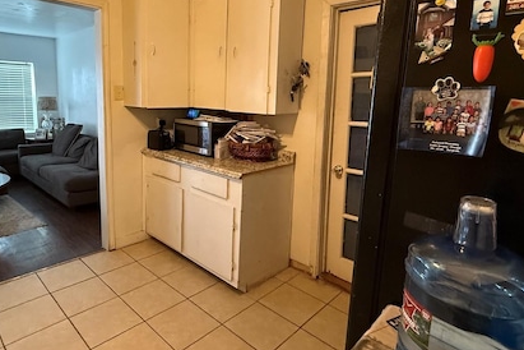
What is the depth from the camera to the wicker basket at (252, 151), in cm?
245.7
